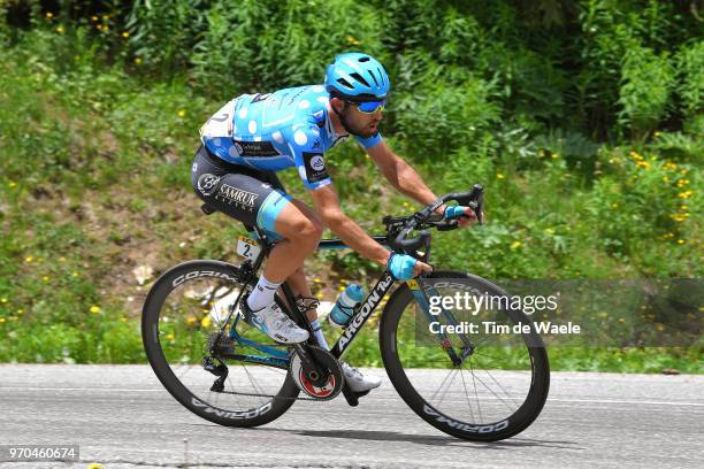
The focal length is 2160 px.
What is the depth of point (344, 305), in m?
11.562
